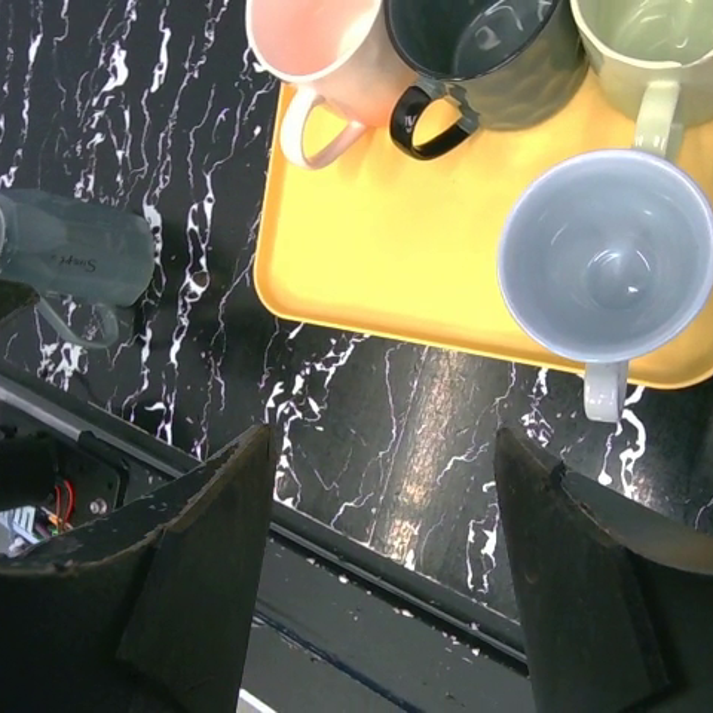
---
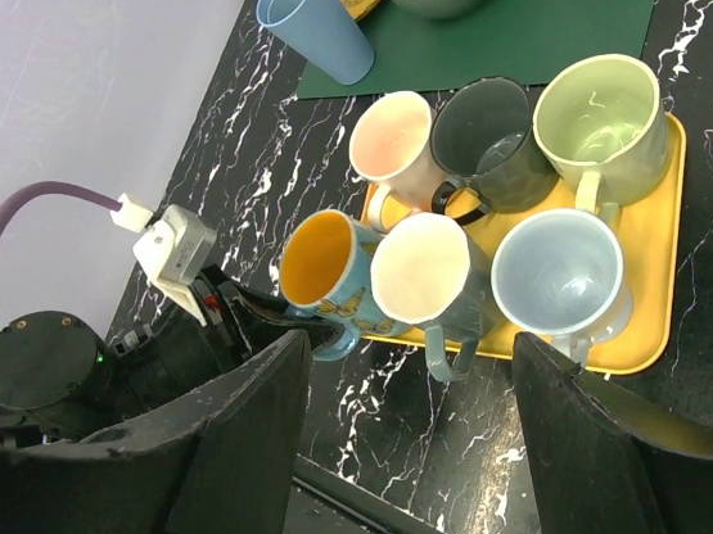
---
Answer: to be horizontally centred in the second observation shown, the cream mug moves left.
